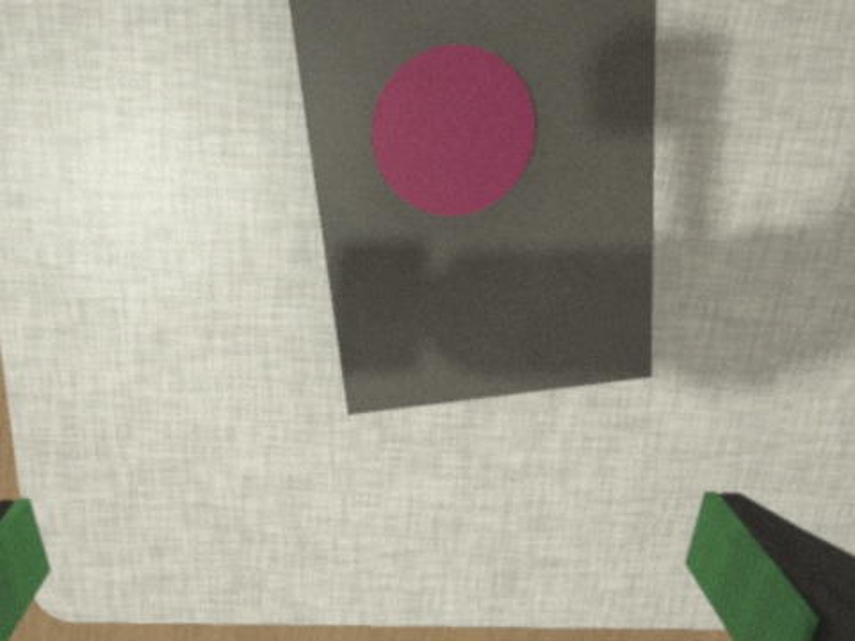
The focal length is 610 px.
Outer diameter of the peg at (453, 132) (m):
0.05m
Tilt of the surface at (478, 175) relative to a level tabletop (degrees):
0°
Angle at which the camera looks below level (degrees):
72°
